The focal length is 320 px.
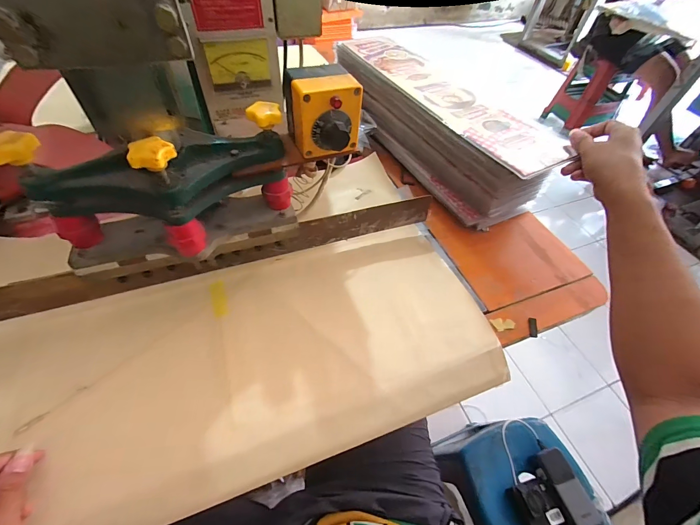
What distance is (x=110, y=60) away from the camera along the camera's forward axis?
23.9 cm

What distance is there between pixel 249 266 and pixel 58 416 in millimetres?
287

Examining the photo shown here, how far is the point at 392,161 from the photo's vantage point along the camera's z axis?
2.282ft

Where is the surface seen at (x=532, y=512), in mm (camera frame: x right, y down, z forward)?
(338, 463, 589)

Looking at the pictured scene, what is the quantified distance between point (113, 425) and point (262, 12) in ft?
1.955

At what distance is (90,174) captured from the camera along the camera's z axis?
0.993 ft

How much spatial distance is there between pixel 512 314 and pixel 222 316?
0.444m

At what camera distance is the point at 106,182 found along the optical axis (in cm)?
30.9

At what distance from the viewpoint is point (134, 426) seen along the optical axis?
0.376 metres

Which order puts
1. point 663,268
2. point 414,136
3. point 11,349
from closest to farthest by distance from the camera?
point 663,268
point 11,349
point 414,136

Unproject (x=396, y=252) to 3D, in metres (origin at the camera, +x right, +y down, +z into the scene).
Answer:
(0.079, -0.017, 0.542)

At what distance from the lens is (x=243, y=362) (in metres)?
0.418

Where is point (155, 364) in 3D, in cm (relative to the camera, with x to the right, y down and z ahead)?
(-25.6, 13.4, 41.9)

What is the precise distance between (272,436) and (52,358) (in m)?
0.301

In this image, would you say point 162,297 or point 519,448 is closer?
point 162,297

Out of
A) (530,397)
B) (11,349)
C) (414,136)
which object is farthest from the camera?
(530,397)

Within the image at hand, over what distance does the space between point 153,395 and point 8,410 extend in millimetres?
157

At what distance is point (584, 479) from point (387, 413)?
0.539 meters

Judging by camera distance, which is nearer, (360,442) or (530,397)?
(360,442)

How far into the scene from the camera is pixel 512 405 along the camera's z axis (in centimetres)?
121.8

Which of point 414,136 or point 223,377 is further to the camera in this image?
point 414,136

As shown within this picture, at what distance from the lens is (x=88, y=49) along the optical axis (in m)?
0.229

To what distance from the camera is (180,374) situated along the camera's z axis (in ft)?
1.346
